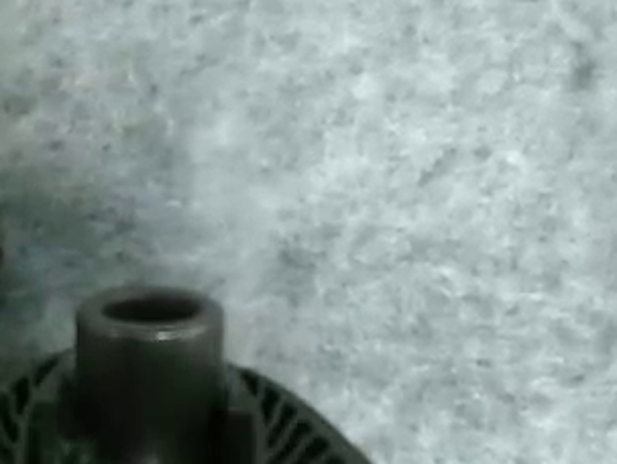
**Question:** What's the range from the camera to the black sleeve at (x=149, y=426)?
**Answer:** 11 centimetres

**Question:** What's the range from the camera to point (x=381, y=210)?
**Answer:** 16 centimetres

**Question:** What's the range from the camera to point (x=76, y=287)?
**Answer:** 15 centimetres

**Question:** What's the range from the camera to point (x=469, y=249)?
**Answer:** 16 centimetres

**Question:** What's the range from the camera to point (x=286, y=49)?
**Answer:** 16 centimetres

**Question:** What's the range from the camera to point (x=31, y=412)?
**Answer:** 11 centimetres

